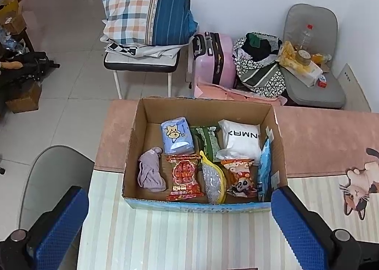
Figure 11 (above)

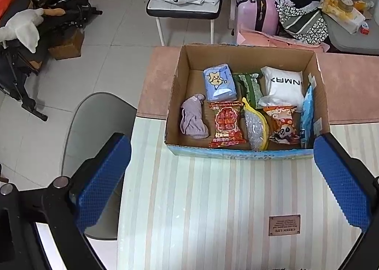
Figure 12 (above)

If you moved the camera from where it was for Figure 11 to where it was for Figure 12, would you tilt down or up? Down.
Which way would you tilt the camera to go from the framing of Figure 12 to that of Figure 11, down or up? Up.
